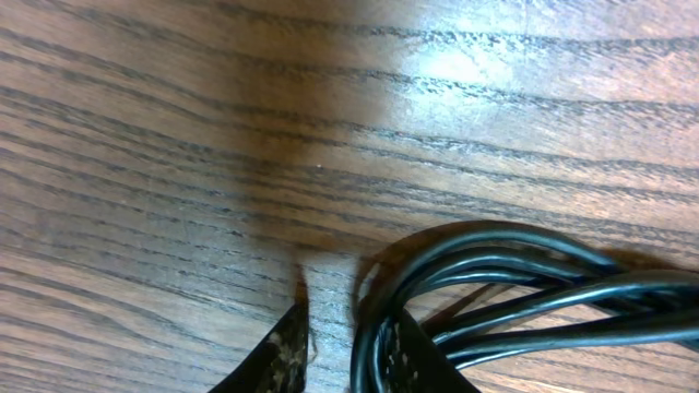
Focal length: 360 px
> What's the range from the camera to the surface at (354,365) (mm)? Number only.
97
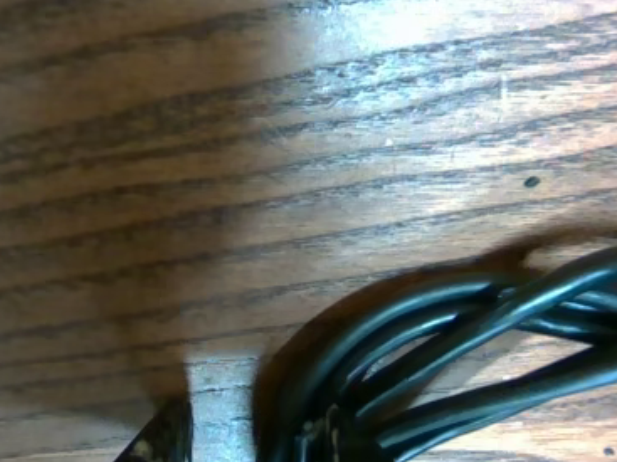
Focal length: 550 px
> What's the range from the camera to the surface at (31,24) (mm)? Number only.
72
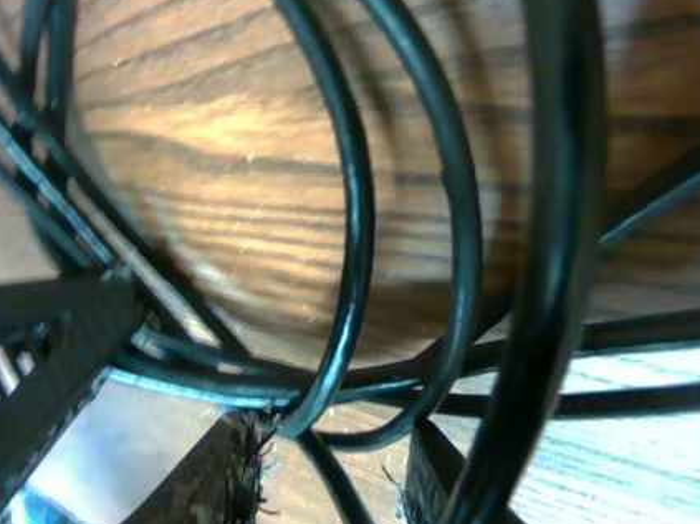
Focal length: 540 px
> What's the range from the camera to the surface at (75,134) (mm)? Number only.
137
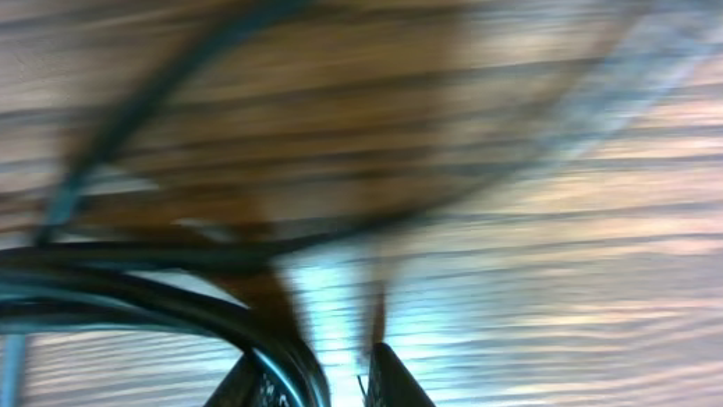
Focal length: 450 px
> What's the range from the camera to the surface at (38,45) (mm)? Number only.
60
